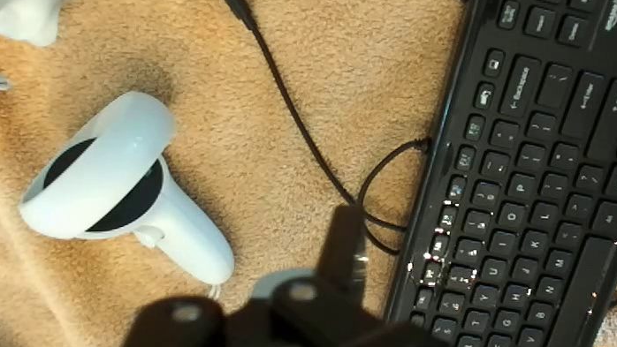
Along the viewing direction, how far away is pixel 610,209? In this image, the depth of pixel 610,209 is roughly 36.1 cm.
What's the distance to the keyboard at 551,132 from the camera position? The picture puts the keyboard at 551,132 at a depth of 34.8 cm.
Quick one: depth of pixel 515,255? From the viewpoint of this photo, pixel 515,255 is 37.7 cm away.
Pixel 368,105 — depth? From the lens, pixel 368,105 is about 38.3 cm away.
